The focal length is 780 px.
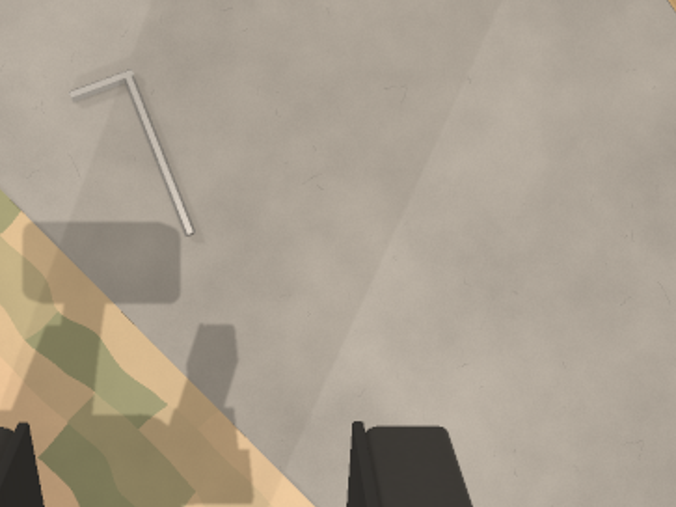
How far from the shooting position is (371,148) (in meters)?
0.35

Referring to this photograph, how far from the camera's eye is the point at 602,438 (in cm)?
34.1

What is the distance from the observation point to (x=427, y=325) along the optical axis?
33.8 cm

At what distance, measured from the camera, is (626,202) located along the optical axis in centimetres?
35.8

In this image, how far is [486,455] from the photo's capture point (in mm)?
333

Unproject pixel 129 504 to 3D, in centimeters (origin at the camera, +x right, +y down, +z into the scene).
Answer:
(-8.6, 10.4, 30.9)

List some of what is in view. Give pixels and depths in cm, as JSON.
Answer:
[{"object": "hex key", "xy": [149, 137], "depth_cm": 33.0}]

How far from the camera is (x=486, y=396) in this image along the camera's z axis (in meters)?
0.34

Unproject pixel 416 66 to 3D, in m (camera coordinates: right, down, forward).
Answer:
(0.034, -0.081, 0.355)

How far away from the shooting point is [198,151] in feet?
1.10

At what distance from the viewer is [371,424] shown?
1.077 ft

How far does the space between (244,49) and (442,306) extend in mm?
141
